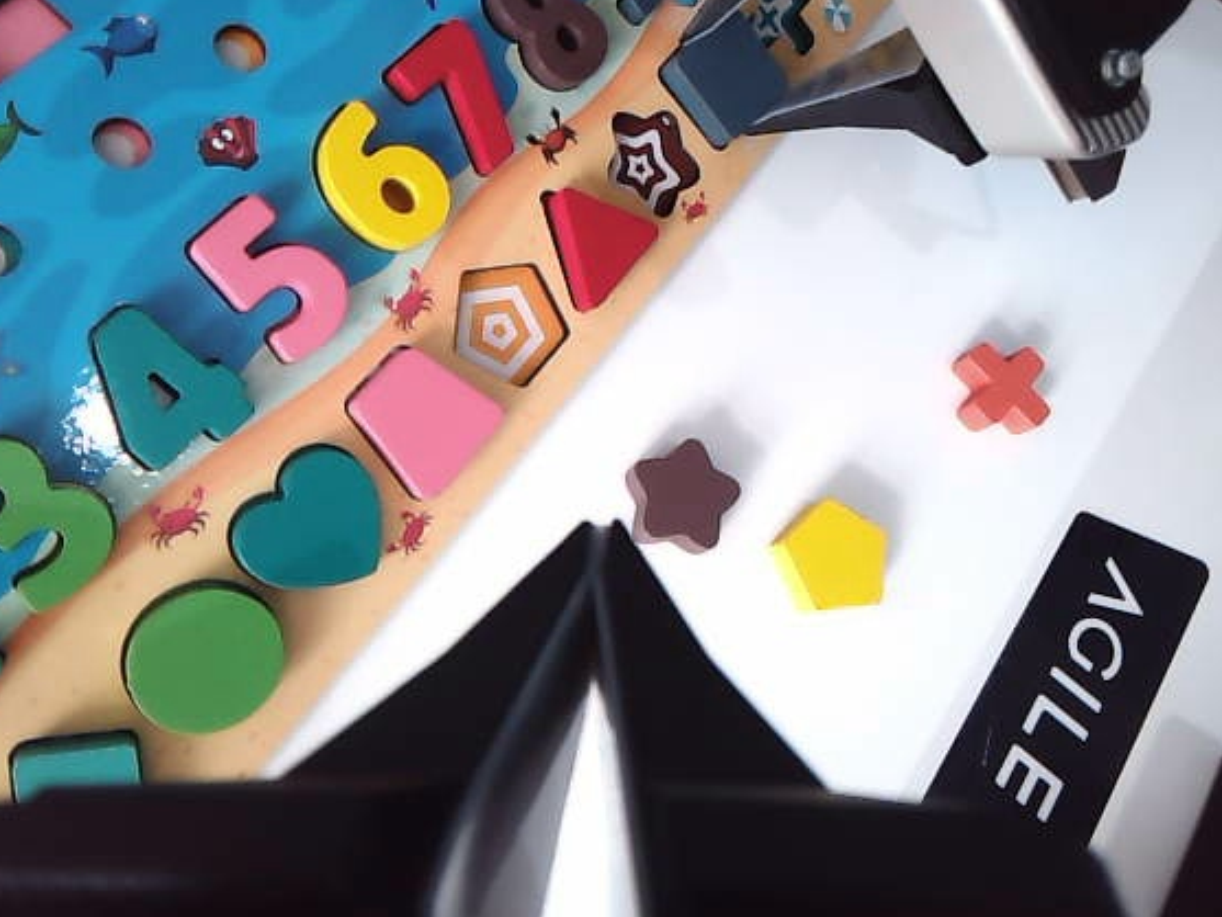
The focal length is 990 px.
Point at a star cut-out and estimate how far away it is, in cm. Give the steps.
Location: (652, 161)
Endpoints: (653, 112), (653, 216)
Apparent size = 216 - 112 = 104 px
Real size ≈ 3.3 cm
Distance = focal length × real size / apparent size = 990 × 3.3 / 104 = 31.4 cm
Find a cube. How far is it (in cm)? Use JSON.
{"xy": [720, 77], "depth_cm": 32.3}
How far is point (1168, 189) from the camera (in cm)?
40.6
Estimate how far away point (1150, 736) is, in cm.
38.2
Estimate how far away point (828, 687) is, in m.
0.31
